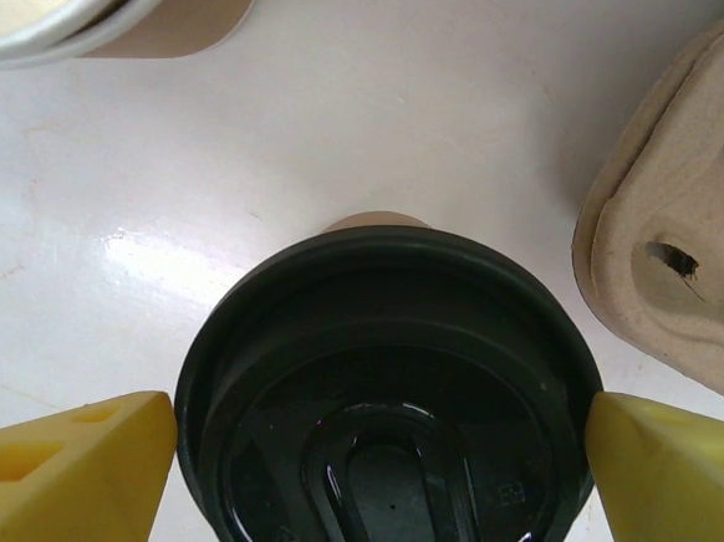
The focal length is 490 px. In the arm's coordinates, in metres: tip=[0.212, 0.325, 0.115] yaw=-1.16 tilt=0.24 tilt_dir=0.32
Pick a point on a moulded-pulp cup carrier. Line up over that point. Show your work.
Moulded-pulp cup carrier: pixel (682, 220)
Going straight down, the gripper lands at: (381, 418)
Error right in the picture: about 0.108 m
Error up in the picture: about 0.024 m
Picture right, in the arm's axes = (cos(yaw), sin(yaw)) = (cos(-1.16), sin(-1.16)) = (0.399, -0.917)
Picture up, in the arm's axes = (-sin(yaw), cos(yaw)) = (0.917, 0.399)
Move = error right * picture right + error up * picture up = 0.108 * (0.399, -0.917) + 0.024 * (0.917, 0.399) = (0.065, -0.089) m
New position = tip + move = (0.212, 0.325) + (0.065, -0.089) = (0.277, 0.236) m
Distance to move = sqrt(0.065^2 + (-0.089)^2) = 0.110 m
Lined up already (within 0.02 m)? 0.110 >= 0.02, so no
